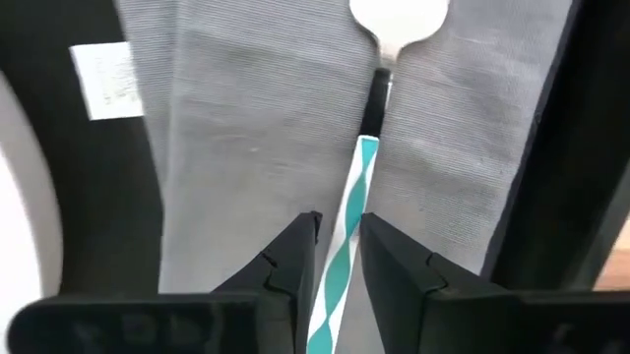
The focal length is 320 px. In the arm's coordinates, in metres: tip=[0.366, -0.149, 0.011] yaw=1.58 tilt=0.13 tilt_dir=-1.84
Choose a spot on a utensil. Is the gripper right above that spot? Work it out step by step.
Utensil: pixel (346, 221)
Where the gripper would land: (346, 219)
Offset right in the image ≈ 0.001 m
Offset up in the image ≈ 0.000 m
Image right, in the arm's axes = (cos(yaw), sin(yaw)) = (cos(1.58), sin(1.58)) = (-0.009, 1.000)
Image up, in the arm's axes = (-sin(yaw), cos(yaw)) = (-1.000, -0.009)
Move = offset right · image right + offset up · image up = 0.001 · (-0.009, 1.000) + 0.000 · (-1.000, -0.009) = (0.000, 0.001) m
Goal = tip + move = (0.366, -0.149) + (0.000, 0.001) = (0.366, -0.148) m
Length of the move = √(0.000² + 0.001²) = 0.001 m
Lined up (within 0.02 m)? 0.001 < 0.02, so yes
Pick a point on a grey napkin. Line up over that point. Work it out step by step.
Grey napkin: pixel (247, 147)
Where the gripper would land: (346, 219)
Offset right in the image ≈ -0.038 m
Offset up in the image ≈ 0.024 m
Image right, in the arm's axes = (cos(yaw), sin(yaw)) = (cos(1.58), sin(1.58)) = (-0.009, 1.000)
Image up, in the arm's axes = (-sin(yaw), cos(yaw)) = (-1.000, -0.009)
Move = offset right · image right + offset up · image up = -0.038 · (-0.009, 1.000) + 0.024 · (-1.000, -0.009) = (-0.024, -0.038) m
Goal = tip + move = (0.366, -0.149) + (-0.024, -0.038) = (0.342, -0.187) m
Length of the move = √((-0.024)² + (-0.038)²) = 0.045 m
Lined up before the move (within 0.02 m)? 0.045 ≥ 0.02, so no
